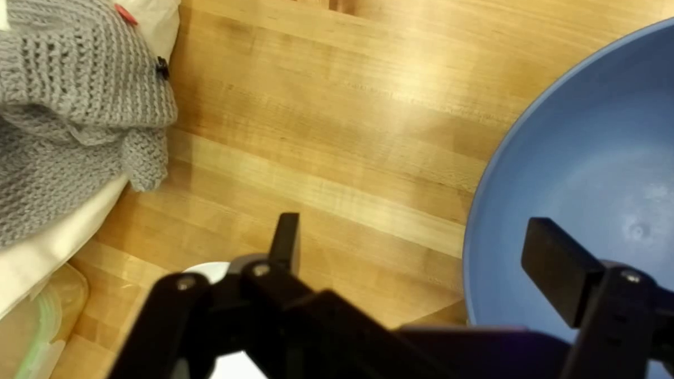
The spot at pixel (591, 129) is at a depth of 28 cm.
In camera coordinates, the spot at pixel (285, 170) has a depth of 35 cm.
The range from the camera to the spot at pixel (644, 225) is 29 cm.
